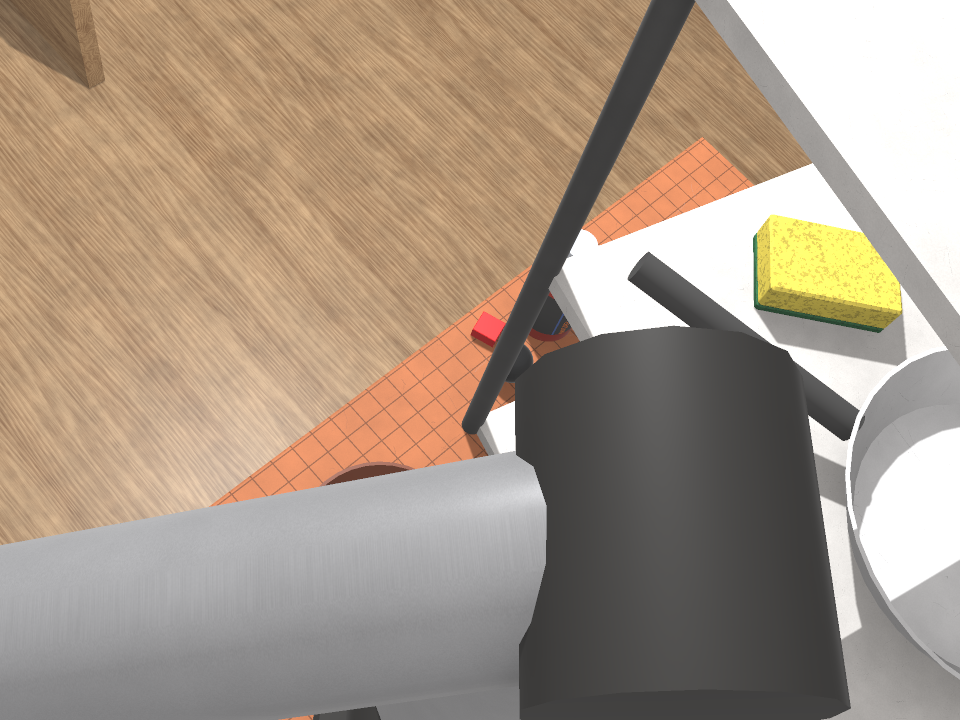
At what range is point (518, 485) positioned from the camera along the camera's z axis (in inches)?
13.11

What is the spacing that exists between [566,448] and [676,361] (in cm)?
4.3

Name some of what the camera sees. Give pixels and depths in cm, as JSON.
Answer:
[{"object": "sponge", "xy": [823, 275], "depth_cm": 71.9}]

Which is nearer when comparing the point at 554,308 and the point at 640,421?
the point at 640,421

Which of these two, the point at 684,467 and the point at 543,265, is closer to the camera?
the point at 684,467

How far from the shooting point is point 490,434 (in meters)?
0.958

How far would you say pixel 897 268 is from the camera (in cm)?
43.4

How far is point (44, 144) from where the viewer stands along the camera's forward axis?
6.499 feet

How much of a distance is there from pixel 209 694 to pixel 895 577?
47.2 centimetres

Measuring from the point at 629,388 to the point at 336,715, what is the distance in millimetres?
580

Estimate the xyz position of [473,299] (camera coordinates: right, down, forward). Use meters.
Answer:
(-0.012, -0.115, 2.008)

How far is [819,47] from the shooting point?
463 mm

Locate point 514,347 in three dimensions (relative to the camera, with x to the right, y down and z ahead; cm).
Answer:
(2.6, -1.0, 80.9)

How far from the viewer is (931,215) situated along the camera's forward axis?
43.3 cm

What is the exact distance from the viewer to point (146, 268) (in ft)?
6.268

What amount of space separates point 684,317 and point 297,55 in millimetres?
1720

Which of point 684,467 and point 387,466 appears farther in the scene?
point 387,466

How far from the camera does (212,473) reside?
5.811 ft
